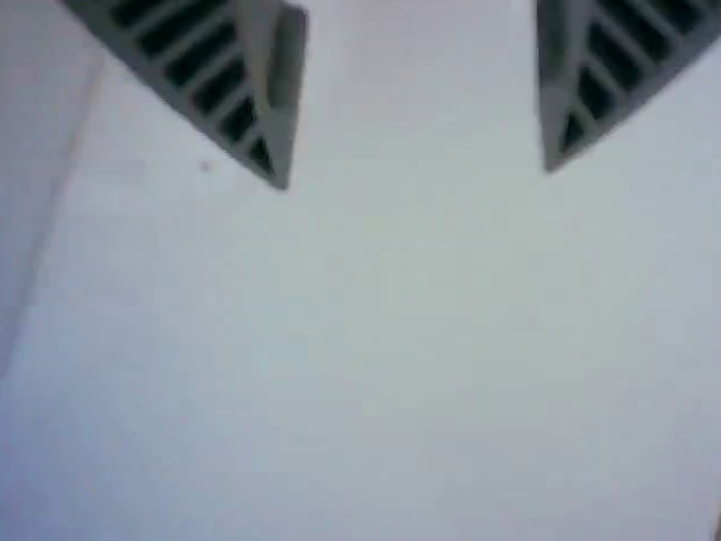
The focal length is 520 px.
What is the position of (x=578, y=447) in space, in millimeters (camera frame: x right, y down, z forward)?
(81, 65, 193)

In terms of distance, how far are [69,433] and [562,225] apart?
212 millimetres

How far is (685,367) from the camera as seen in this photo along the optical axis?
188mm

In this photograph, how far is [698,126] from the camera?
0.610ft

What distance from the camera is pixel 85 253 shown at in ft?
0.69

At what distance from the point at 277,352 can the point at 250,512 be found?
2.55 inches

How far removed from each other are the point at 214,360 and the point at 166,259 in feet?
0.15

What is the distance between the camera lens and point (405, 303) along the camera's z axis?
0.652 ft

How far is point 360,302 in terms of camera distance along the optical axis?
0.659 ft

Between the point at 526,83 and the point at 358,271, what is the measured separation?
0.09 metres

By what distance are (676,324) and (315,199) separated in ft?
0.46

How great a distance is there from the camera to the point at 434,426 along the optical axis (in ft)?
0.65

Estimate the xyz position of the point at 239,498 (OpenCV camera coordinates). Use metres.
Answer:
(-0.048, 0.091, 0.208)

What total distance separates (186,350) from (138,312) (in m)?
0.03

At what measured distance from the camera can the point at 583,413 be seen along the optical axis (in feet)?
0.63

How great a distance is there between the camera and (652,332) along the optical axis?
18.9 cm

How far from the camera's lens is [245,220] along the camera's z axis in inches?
8.07

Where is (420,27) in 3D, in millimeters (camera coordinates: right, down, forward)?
(22, -91, 195)
